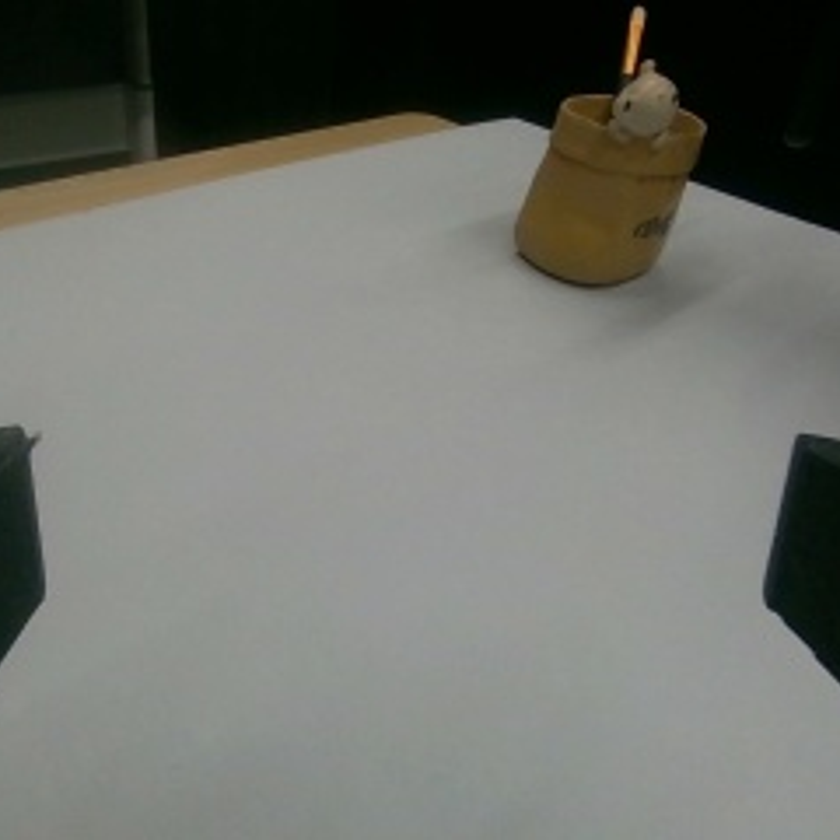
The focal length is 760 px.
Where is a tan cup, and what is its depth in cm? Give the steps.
Pixel: (607, 190)
Opposite edges: (542, 164), (673, 214)
Apparent span = √((673 − 542)² + (214 − 164)²) = 140 px
Physical span ≈ 7.1 cm
Distance from the camera = focal length × physical span / apparent span = 760 × 7.1 / 140 = 38.5 cm
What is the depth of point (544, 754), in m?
0.190
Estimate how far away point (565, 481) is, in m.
0.274
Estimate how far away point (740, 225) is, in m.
0.493
